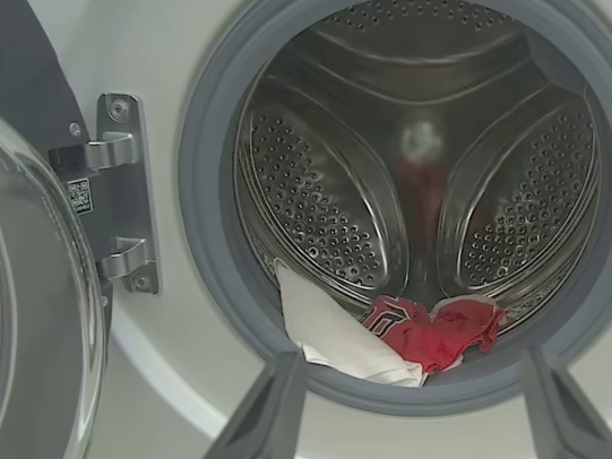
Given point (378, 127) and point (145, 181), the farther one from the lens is point (378, 127).
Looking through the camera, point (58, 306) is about 9.2 in away.
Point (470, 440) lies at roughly 13.6 in from the camera.
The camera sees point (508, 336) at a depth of 14.9 in.
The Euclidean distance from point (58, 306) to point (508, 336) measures 11.2 in.
